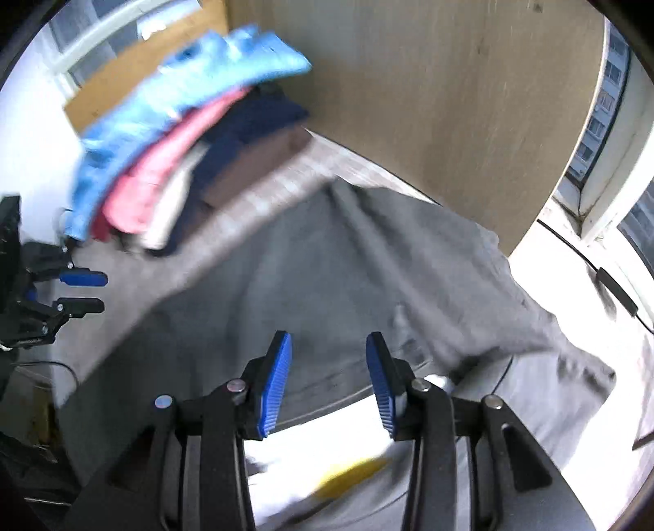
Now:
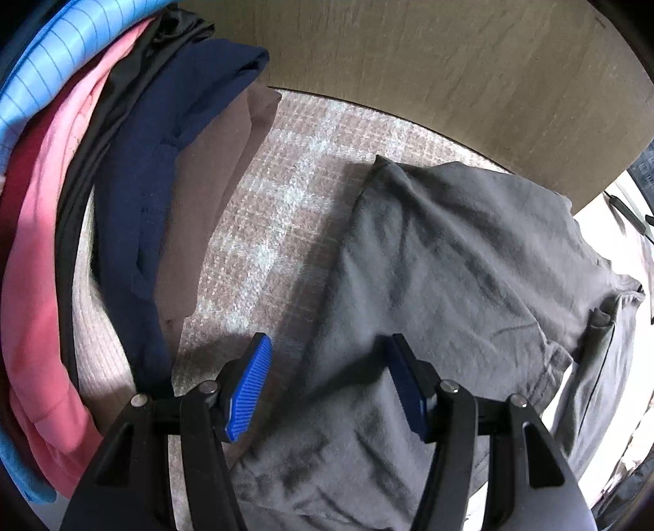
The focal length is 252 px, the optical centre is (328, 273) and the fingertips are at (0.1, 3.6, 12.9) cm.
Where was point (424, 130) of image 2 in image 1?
[386, 172]
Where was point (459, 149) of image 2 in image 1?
[402, 185]
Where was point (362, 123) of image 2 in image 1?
[351, 162]
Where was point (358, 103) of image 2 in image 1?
[355, 151]
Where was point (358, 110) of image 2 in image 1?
[354, 155]
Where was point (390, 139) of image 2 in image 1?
[358, 173]
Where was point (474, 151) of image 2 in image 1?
[414, 188]
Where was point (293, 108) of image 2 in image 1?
[317, 147]
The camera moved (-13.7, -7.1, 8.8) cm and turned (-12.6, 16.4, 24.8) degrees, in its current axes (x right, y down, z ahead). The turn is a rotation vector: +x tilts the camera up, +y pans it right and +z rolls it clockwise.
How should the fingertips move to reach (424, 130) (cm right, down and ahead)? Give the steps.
Same point in image 1: (386, 172)
Lens distortion: too large to triangulate
Depth: about 14.3 cm
Right of the camera: about 6.5 cm
Down from the camera: about -9.8 cm
Offset = (right, down, depth) - fingertips = (6.5, -9.8, 14.3) - (0.1, 3.6, 12.9) = (6.4, -13.4, 1.4) cm
If I closed now, would that point be between the fingertips? no
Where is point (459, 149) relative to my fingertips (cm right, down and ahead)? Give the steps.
Same point in image 1: (402, 185)
Lens distortion: too large to triangulate
Depth: about 14.2 cm
Right of the camera: about 9.0 cm
Down from the camera: about -8.5 cm
Offset = (right, down, depth) - fingertips = (9.0, -8.5, 14.2) - (0.1, 3.6, 12.9) = (8.9, -12.1, 1.3) cm
If I closed now, would that point be between the fingertips? no
